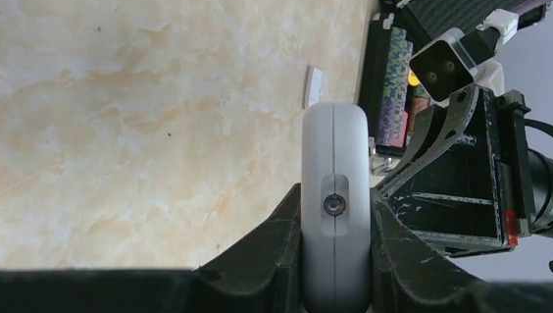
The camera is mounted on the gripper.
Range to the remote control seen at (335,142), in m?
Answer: Somewhere near 0.102 m.
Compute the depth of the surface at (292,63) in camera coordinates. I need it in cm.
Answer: I'd say 44.6 cm.
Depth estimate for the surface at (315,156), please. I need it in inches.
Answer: 4.0 in.
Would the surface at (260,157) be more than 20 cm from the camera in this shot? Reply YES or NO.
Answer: YES
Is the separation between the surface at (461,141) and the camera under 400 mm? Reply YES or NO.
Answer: YES
